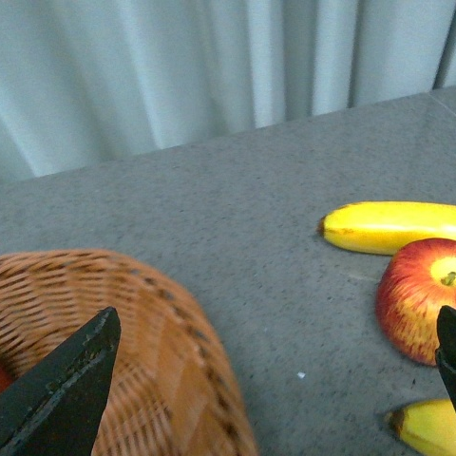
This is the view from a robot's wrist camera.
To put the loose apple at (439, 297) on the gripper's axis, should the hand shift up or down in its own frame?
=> The gripper should go down.
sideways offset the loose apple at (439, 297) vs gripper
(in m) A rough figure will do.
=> Approximately 0.10 m right.
